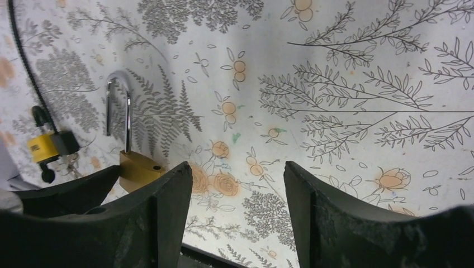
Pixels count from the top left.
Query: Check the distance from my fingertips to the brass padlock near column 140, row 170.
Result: 145 mm from the fingertips.
